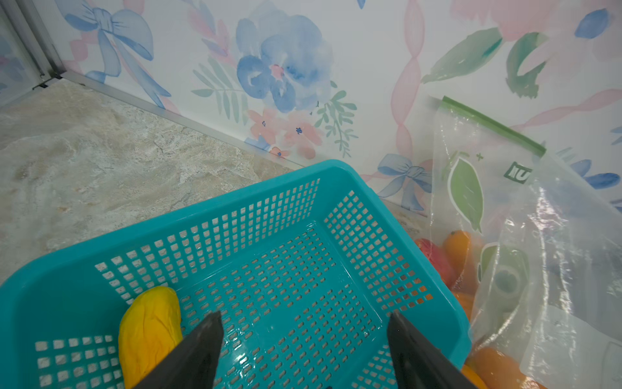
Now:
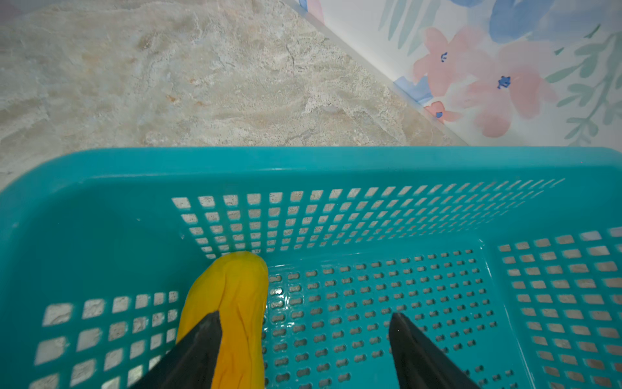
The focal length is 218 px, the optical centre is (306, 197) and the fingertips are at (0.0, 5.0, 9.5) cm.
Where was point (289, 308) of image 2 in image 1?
[201, 312]
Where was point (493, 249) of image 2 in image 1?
[322, 223]
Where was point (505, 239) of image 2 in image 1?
[323, 215]
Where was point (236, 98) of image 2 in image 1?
[121, 190]
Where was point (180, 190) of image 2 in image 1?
[97, 260]
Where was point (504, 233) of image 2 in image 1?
[321, 212]
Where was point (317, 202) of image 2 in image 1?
[186, 237]
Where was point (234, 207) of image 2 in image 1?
[135, 258]
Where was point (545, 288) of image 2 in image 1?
[345, 232]
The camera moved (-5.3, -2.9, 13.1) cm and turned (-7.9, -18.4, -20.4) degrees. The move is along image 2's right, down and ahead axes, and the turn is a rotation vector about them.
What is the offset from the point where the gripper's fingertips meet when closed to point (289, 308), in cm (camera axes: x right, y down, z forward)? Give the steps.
Same point in image 1: (201, 312)
Lens distortion: small
Corrected for the turn = (201, 312) rotated by (7.9, 18.4, 20.4) degrees = (257, 241)
Shift in y = 241 - 308 = -67 px
Pixels from centre = 241 - 197 = 44 px
Depth = (focal length * move down - pixels from centre * move ahead) / shift = (218 * (-2.9) - 44 * 13.1) / (-67) = (-632.2 - 576.4) / (-67) = -1208.6 / (-67) = 18.0 cm
Right of the camera ~ -1.4 cm
Down from the camera ~ 8.6 cm
Offset = (right, down, depth) - fingertips = (-1.4, 8.6, 18.0) - (0.0, 5.0, 9.5) = (-1.4, 3.6, 8.5) cm
Between the fingers? no
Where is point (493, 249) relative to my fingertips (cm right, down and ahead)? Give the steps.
Same point in image 1: (322, 223)
Lens distortion: small
Corrected for the turn = (322, 223) rotated by (7.9, 18.4, 20.4) degrees = (389, 211)
Shift in x = 389 - 493 = -104 px
Pixels from centre = 389 - 306 = 83 px
Depth = (focal length * move right - pixels from centre * move ahead) / shift = (218 * (-5.3) - 83 * 13.1) / (-104) = (-1155.4 - 1087.3) / (-104) = -2242.7 / (-104) = 21.6 cm
Right of the camera ~ 18.7 cm
Down from the camera ~ 4.7 cm
Offset = (right, down, depth) - fingertips = (18.7, 4.7, 21.6) - (0.0, 5.0, 9.5) = (18.7, -0.3, 12.1) cm
Between the fingers? no
